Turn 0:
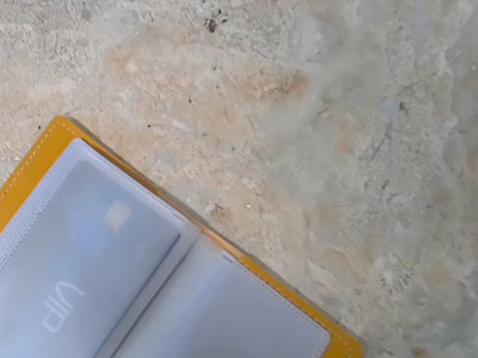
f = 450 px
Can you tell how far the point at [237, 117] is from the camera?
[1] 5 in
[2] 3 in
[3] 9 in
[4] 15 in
[3]

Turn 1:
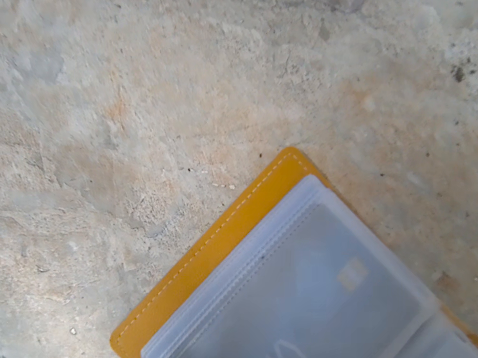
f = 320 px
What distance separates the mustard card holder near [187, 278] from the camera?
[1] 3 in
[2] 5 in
[2]

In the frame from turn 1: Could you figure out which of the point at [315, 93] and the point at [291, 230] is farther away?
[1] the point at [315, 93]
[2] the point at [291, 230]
[1]

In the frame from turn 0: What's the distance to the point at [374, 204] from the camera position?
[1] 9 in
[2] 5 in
[1]

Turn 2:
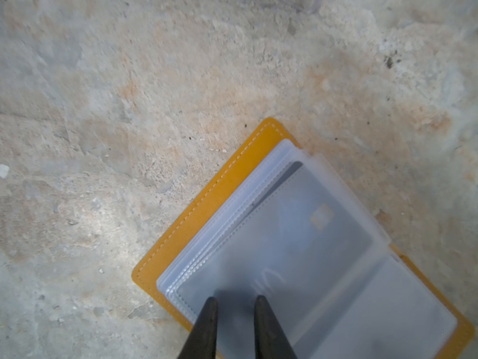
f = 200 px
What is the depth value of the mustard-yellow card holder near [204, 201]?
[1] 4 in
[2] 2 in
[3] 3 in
[1]

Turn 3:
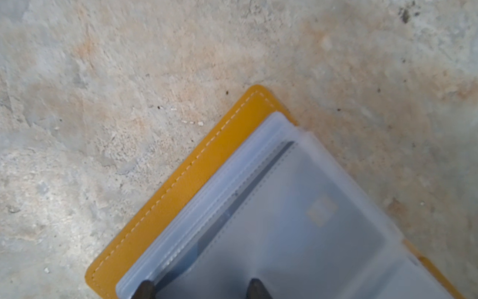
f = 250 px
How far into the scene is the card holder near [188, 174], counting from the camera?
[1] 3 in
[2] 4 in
[2]

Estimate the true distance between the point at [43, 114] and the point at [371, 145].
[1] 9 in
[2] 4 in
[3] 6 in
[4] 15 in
[3]

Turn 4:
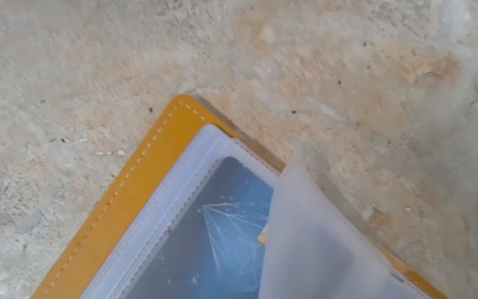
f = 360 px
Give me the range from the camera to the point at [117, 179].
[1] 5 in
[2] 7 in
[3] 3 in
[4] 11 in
[1]

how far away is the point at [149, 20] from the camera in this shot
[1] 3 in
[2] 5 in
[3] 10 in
[2]

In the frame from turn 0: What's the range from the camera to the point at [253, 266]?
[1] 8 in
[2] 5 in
[1]

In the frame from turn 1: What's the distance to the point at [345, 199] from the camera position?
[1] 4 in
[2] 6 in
[2]

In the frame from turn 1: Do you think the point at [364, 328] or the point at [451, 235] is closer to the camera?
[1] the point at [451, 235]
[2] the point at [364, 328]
[2]

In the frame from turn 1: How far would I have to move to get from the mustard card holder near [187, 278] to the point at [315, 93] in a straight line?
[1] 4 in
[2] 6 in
[1]

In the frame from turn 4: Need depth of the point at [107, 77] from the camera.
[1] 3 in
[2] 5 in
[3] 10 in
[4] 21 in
[2]

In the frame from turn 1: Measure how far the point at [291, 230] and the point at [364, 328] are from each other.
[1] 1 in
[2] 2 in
[2]

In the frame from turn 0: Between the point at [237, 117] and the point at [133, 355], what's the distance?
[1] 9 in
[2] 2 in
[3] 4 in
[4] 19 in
[3]

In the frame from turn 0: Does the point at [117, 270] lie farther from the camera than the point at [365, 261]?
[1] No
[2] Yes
[1]

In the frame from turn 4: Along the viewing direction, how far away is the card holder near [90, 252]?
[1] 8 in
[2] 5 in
[2]

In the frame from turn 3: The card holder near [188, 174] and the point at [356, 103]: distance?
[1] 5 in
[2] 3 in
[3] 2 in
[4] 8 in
[2]

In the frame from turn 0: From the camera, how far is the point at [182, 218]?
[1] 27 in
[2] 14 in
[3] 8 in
[3]

